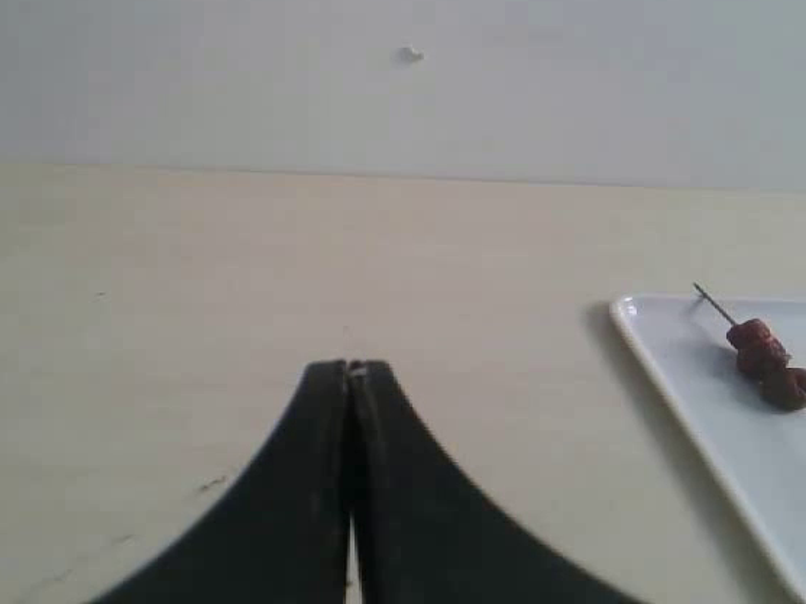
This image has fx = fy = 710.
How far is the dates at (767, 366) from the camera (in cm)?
45.9
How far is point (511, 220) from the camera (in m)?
0.66
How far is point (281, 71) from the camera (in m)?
0.64
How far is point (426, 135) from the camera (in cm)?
68.4
